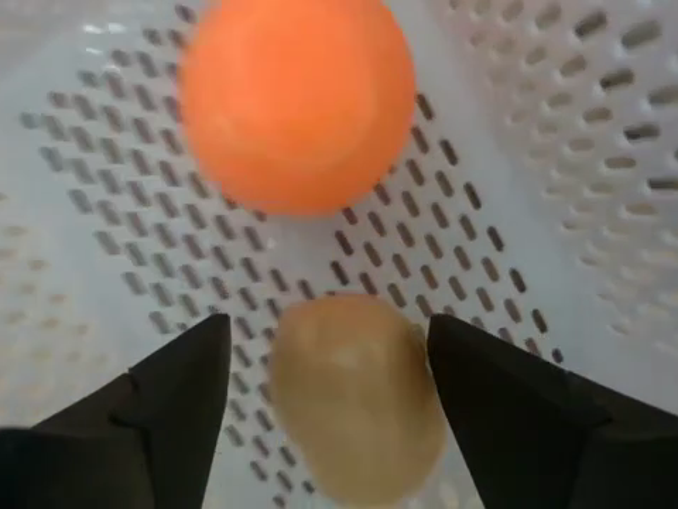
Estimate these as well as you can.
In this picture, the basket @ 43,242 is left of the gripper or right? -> The answer is left.
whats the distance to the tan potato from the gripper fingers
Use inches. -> It measures 0.6 inches.
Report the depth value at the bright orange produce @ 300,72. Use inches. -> Its depth is about 3.3 inches.
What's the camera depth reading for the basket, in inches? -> Around 5.0 inches.
